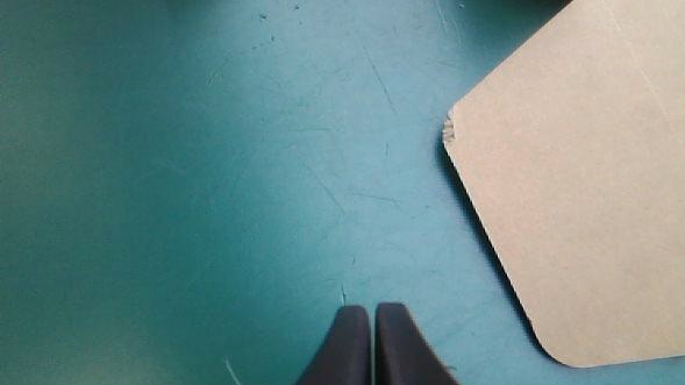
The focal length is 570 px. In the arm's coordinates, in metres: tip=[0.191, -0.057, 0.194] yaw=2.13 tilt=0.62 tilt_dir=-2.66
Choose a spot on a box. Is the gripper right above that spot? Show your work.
Box: pixel (606, 212)
Where the gripper would land: (355, 348)
Offset right in the image: about 0.115 m
Offset up in the image: about 0.058 m
Image right, in the arm's axes = (cos(yaw), sin(yaw)) = (cos(2.13), sin(2.13)) = (-0.531, 0.848)
Image up, in the arm's axes = (-sin(yaw), cos(yaw)) = (-0.848, -0.531)
Move = offset right * image right + offset up * image up = 0.115 * (-0.531, 0.848) + 0.058 * (-0.848, -0.531) = (-0.110, 0.067) m
Goal = tip + move = (0.191, -0.057) + (-0.110, 0.067) = (0.081, 0.010) m
Distance to move = sqrt((-0.110)^2 + 0.067^2) = 0.129 m
Lined up (within 0.02 m)? 0.129 >= 0.02, so no
